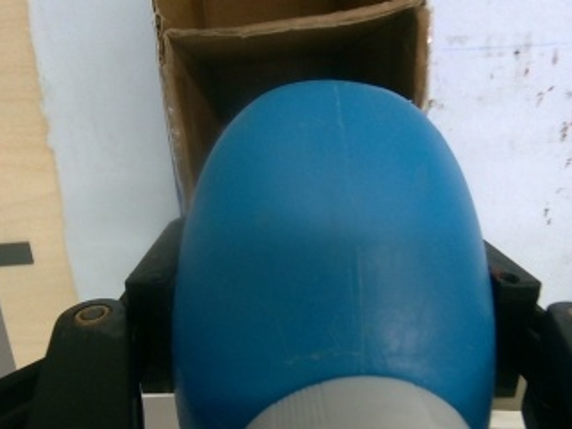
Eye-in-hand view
Along the viewing direction, how far away is point (356, 163)?
=> 7.2 cm
Along the viewing direction, how far away is point (399, 161)?
=> 7.4 cm
Along the viewing direction, how far away is point (372, 111)?
=> 8.0 cm
Along the viewing direction, how far away is point (449, 310)?
=> 6.6 cm
Along the viewing direction, how far away is point (61, 333)?
=> 6.4 cm
Along the viewing direction, how far away is point (4, 403)?
=> 6.3 cm
Need depth of point (115, 251) from the camera.
=> 33.9 cm
how far apart point (372, 111) and point (399, 161)
=> 1.3 cm
